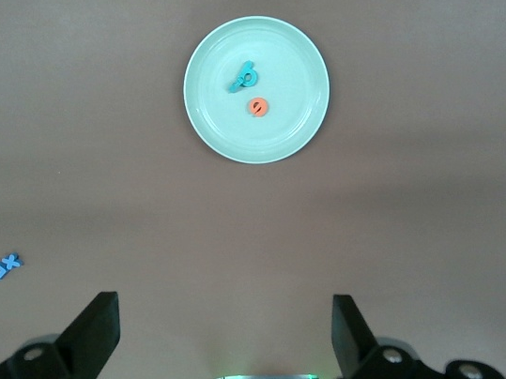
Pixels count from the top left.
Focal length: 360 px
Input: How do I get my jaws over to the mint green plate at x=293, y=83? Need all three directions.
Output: Right by 7.1 centimetres, up by 14.0 centimetres, forward by 36.4 centimetres.
